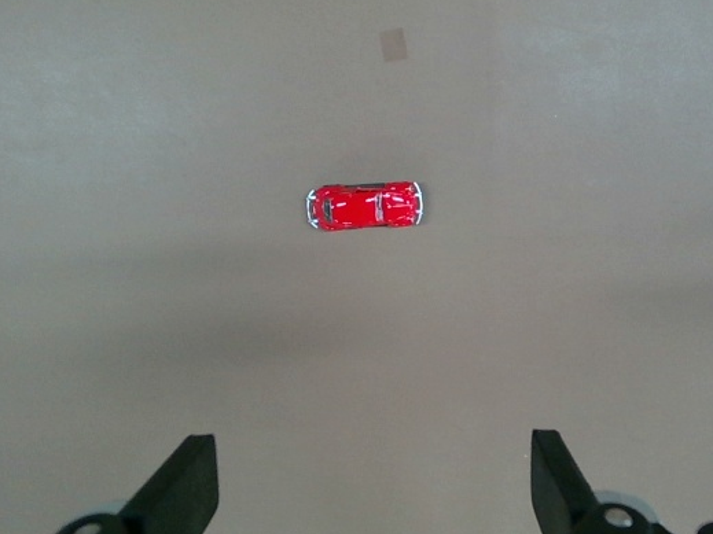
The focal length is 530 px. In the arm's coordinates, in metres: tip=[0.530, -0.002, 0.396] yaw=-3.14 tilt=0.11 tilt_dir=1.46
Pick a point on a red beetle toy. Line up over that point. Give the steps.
Red beetle toy: at (363, 206)
Spot straight below the gripper: (405, 227)
Gap right in the image ~ -0.040 m
Gap up in the image ~ 0.024 m
Image right, in the arm's axes = (cos(yaw), sin(yaw)) = (cos(-3.14), sin(-3.14)) = (-1.000, -0.002)
Image up, in the arm's axes = (-sin(yaw), cos(yaw)) = (0.002, -1.000)
Move = gap right * image right + gap up * image up = -0.040 * (-1.000, -0.002) + 0.024 * (0.002, -1.000) = (0.040, -0.024) m
New position = tip + move = (0.530, -0.002) + (0.040, -0.024) = (0.570, -0.026) m
Distance to move = sqrt(0.040**2 + (-0.024)**2) = 0.047 m
Lined up already (within 0.02 m)? 0.047 >= 0.02, so no
